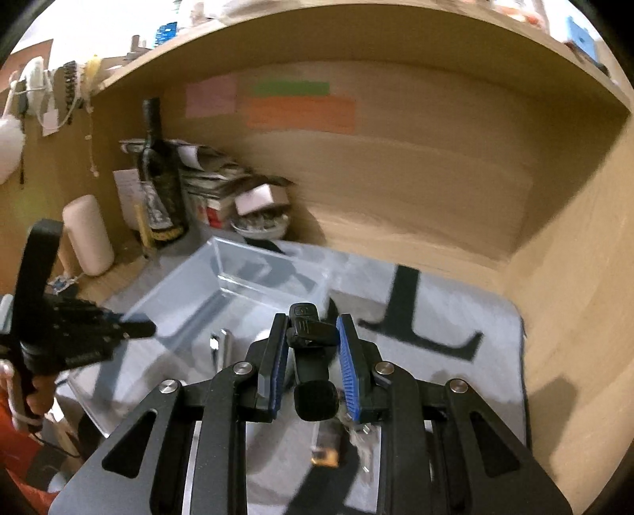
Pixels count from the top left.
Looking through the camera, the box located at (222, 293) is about 0.324 m away.
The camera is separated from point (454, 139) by 0.288 m.
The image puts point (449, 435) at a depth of 0.049 m.
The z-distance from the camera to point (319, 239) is 0.475 m.
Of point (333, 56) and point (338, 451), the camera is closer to point (338, 451).
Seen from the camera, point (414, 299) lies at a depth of 0.326 m.
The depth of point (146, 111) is 0.259 m.
